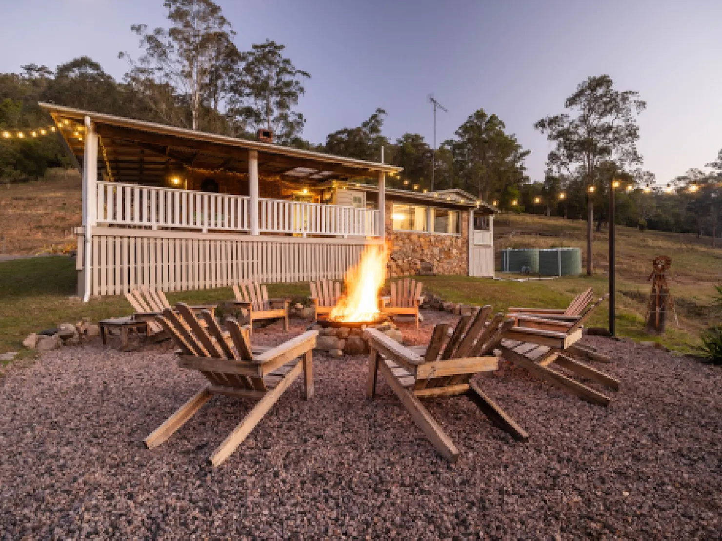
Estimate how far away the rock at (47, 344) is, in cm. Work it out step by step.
Edge pixels: (36, 345), (61, 342)
True size ~ 37.1 cm
Size in the image = sqrt((61 - 36)**2 + (345 - 342)**2) = 25 px
Focal length ~ 360 px
Distance = focal length * true size / size in the image = 360 * 37.1 / 25 = 534.2 cm
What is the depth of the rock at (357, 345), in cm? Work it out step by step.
Edge pixels: (344, 347), (368, 347)
True size ~ 35.2 cm
Size in the image = 368 - 344 = 24 px
Distance = focal length * true size / size in the image = 360 * 35.2 / 24 = 528.0 cm
